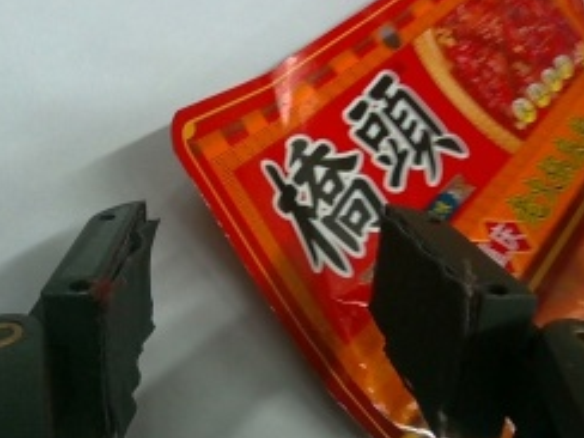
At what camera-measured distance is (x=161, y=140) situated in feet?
0.428

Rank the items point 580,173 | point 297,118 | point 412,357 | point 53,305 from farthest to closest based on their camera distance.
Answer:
point 580,173 → point 297,118 → point 412,357 → point 53,305

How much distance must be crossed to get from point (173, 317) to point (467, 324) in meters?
0.062

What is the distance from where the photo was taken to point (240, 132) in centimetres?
11.7

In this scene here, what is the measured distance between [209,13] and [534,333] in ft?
0.421

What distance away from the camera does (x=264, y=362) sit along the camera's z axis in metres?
0.115

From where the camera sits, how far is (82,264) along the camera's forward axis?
2.80 inches

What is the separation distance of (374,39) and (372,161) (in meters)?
0.042

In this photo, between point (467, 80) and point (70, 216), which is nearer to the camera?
point (70, 216)

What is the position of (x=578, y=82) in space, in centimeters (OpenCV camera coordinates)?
(9.2, -4.5, 18.6)

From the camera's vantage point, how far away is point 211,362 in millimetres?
110

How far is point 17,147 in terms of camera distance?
0.373 ft

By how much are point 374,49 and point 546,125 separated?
5.9 centimetres

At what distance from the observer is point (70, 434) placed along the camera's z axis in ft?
0.225

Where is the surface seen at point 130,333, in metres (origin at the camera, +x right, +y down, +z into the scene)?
(-0.025, 0.018, 0.078)

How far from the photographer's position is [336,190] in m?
0.130

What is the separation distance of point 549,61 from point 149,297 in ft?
0.523

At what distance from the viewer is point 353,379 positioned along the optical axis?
4.35 inches

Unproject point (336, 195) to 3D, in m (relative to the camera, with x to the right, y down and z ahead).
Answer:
(0.010, -0.006, 0.130)

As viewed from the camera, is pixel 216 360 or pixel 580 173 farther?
pixel 580 173

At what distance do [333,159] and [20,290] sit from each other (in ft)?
0.261

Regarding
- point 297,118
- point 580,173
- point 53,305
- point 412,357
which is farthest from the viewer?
point 580,173

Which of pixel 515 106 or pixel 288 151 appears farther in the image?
pixel 515 106
